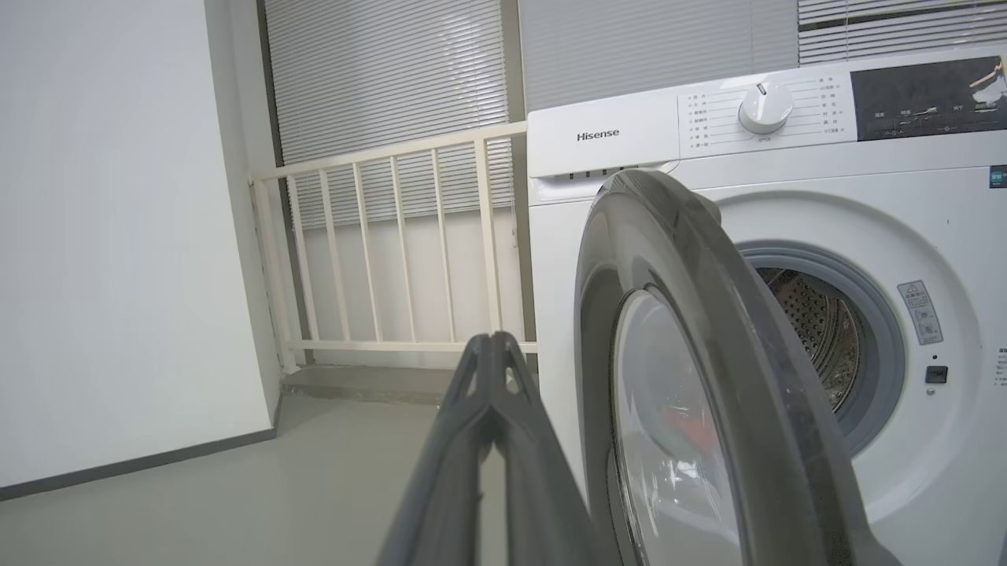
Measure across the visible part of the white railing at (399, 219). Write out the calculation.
Actual size ≈ 67.5 cm
Edges: (388, 145), (419, 351)
Apparent size = √((419 - 388)² + (351 - 145)²) = 208 px
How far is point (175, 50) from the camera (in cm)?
101.5
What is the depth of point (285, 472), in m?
1.011
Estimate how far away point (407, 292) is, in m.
1.292
